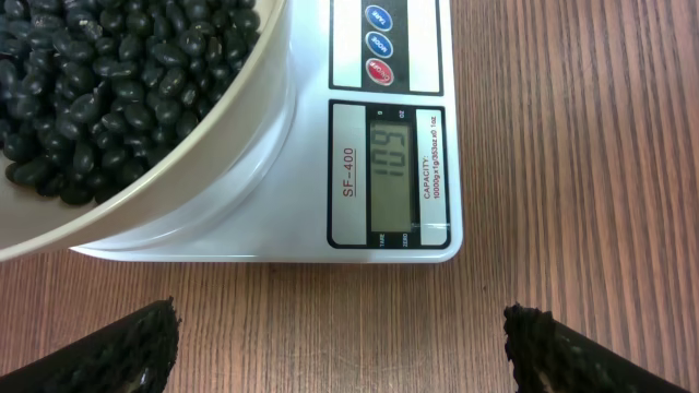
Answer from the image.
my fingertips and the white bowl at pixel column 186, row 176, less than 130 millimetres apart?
Yes.
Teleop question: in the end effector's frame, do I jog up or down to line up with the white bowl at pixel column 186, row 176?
Up.
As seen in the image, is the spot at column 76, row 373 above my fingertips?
No.
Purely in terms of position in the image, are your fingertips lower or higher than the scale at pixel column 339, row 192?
Lower.
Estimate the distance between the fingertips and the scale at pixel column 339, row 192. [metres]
0.072 metres.
